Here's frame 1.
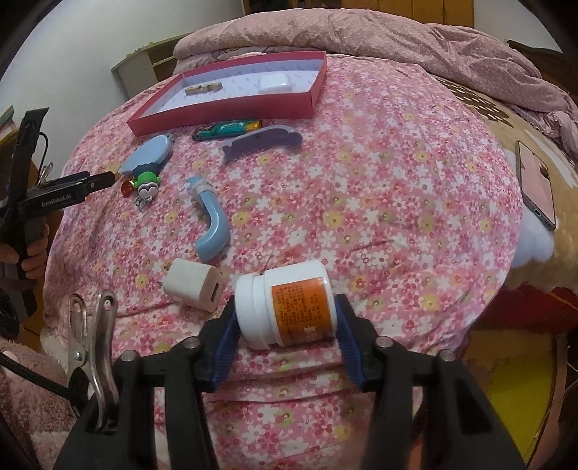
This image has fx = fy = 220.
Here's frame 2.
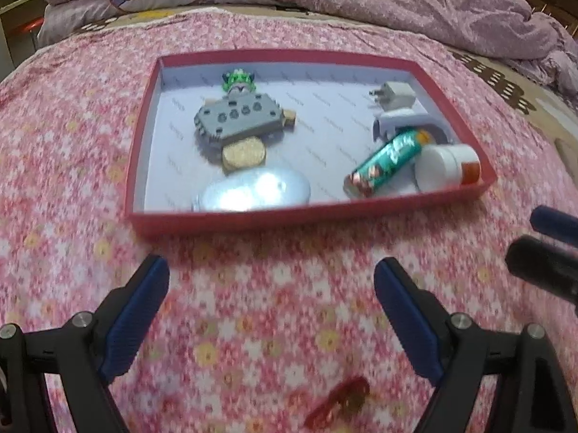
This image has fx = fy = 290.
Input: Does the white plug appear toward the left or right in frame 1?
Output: Left.
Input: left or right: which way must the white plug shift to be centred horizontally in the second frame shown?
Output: Left.
